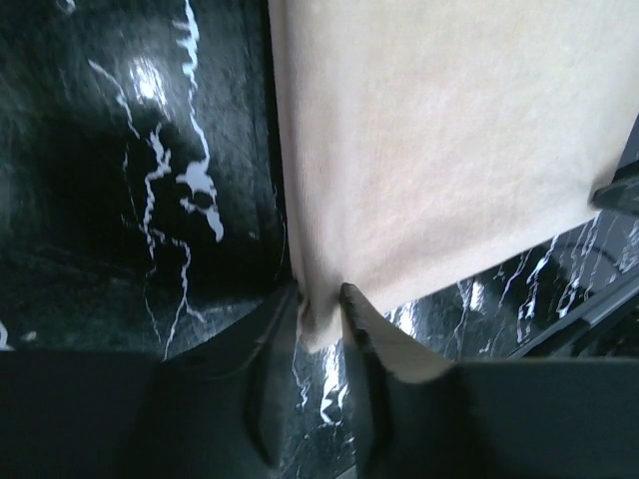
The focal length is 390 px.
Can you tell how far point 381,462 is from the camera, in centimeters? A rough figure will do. Approximately 7 cm
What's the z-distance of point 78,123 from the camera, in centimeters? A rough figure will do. Approximately 9 cm
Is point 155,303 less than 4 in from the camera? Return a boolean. False
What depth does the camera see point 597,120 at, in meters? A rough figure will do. Approximately 0.21 m
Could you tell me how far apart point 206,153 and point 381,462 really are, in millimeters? Approximately 92 mm
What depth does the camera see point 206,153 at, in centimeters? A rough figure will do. Approximately 11 cm
